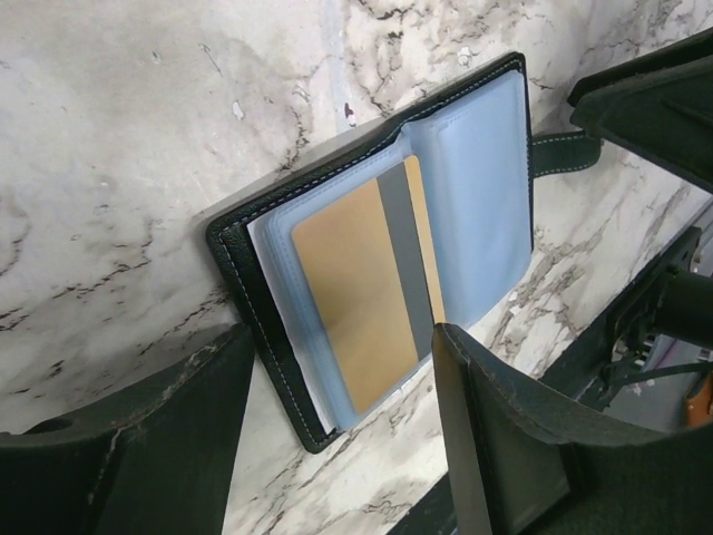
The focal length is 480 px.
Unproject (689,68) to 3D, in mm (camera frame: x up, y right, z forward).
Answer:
(80, 135, 191)

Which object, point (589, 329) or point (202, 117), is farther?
point (589, 329)

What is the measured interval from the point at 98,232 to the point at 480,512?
105 millimetres

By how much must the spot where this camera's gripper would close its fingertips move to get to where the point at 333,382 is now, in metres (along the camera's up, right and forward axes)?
(-0.020, -0.005, 0.022)

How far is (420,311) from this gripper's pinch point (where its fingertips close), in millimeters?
50

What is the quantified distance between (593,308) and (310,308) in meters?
0.28

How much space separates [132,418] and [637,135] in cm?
22.7

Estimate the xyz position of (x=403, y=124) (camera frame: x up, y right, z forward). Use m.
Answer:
(0.049, 0.016, 0.165)

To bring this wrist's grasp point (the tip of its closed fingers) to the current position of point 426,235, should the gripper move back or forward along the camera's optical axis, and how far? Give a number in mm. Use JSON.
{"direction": "forward", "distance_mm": 32}

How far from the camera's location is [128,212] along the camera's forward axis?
0.394 feet

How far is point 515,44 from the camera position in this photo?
204mm

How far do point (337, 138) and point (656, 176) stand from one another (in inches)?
12.80

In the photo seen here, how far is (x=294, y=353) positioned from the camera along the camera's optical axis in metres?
0.16

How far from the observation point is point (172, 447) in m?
0.08

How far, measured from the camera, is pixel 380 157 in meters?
0.16

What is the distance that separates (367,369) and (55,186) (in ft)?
0.38

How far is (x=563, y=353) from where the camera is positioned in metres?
0.34

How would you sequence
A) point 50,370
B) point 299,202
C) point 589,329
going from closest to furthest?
point 50,370
point 299,202
point 589,329

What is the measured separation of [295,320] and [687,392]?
77.6 centimetres

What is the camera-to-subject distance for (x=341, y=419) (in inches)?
7.09

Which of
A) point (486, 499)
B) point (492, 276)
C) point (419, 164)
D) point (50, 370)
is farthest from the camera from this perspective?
point (492, 276)

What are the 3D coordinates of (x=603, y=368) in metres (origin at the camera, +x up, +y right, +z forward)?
(-0.085, 0.208, 0.399)

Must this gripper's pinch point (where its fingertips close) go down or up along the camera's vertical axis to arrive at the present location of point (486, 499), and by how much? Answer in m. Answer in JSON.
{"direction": "down", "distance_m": 0.022}

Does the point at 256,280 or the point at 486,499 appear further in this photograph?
the point at 256,280

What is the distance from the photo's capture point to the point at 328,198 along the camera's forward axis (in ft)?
0.48

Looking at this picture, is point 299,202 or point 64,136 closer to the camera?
point 64,136

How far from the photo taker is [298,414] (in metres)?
0.17
